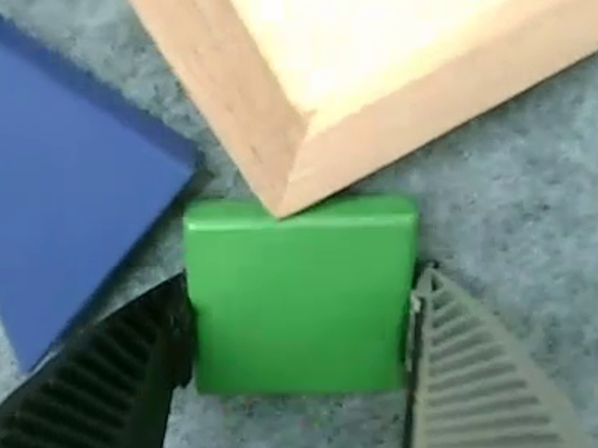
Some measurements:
Input: Across, is the green square at (299, 293) bigger than 80 mm?
Output: no
Input: How far off is the square wooden tray at (207, 54) from whoever took this picture?
Output: 91 mm
Input: What's the z-distance of the green square at (299, 293) from the camera?
Output: 107 mm
Input: Camera distance of the dark blue triangle at (37, 177)?
Output: 95 mm
